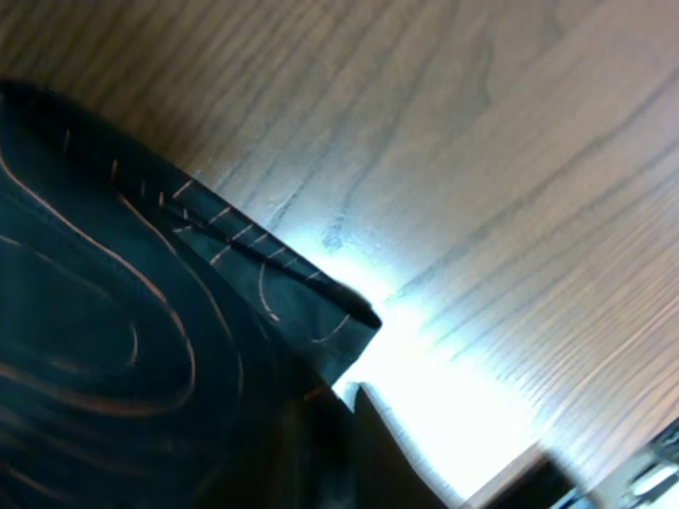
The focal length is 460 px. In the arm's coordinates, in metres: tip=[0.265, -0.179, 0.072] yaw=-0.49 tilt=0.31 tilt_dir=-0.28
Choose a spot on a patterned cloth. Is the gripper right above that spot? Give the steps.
Patterned cloth: pixel (118, 341)
Where the gripper would land: (256, 271)
Error right in the picture ≈ -0.051 m
Error up in the picture ≈ -0.021 m
Picture right, in the arm's axes = (cos(yaw), sin(yaw)) = (cos(-0.49), sin(-0.49)) = (0.882, -0.471)
Picture up, in the arm's axes = (-sin(yaw), cos(yaw)) = (0.471, 0.882)
Move = error right · picture right + error up · picture up = -0.051 · (0.882, -0.471) + (-0.021) · (0.471, 0.882) = (-0.055, 0.005) m
New position = tip + move = (0.265, -0.179) + (-0.055, 0.005) = (0.210, -0.174) m
Distance to move = √((-0.055)² + 0.005²) = 0.055 m
Lined up (within 0.02 m)? 0.055 ≥ 0.02, so no
